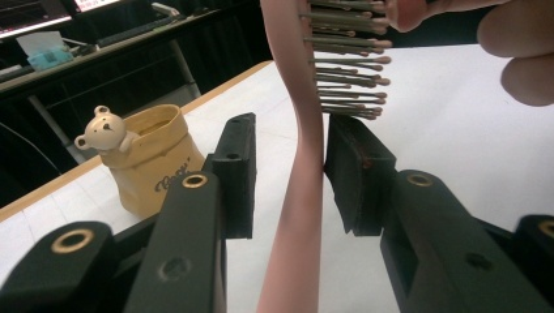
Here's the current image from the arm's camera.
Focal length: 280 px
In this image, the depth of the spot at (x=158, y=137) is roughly 228 mm.
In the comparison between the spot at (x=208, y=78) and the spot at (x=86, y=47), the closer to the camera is the spot at (x=86, y=47).
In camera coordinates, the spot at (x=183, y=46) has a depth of 1641 mm.
